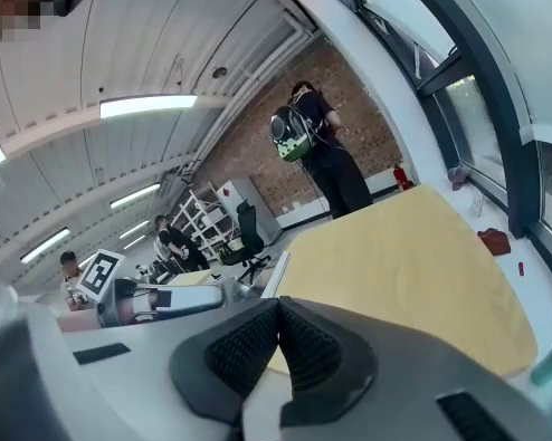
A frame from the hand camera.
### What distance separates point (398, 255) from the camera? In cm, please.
about 35.1 centimetres

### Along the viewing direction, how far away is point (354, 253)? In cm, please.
about 46.6 centimetres

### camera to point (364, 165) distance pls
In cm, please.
about 241.5 centimetres

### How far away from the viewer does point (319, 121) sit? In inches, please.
about 48.2 inches

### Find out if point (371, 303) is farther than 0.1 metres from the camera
yes

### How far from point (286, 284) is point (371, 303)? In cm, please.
about 29.4 centimetres

